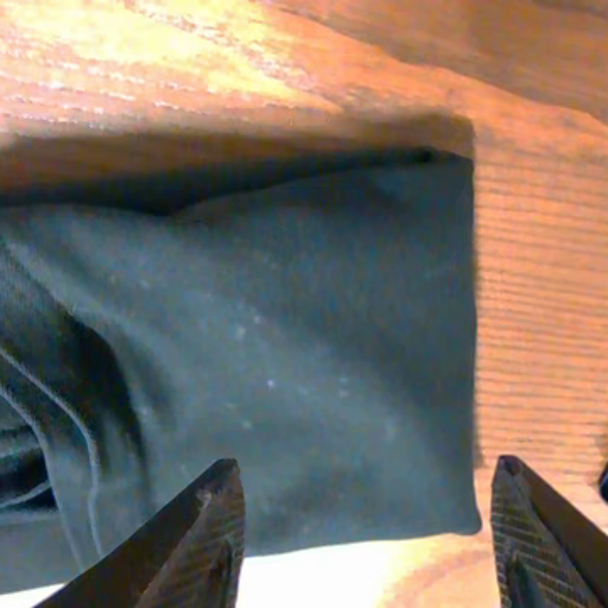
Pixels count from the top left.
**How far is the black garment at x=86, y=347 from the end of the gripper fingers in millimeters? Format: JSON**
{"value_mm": 136}

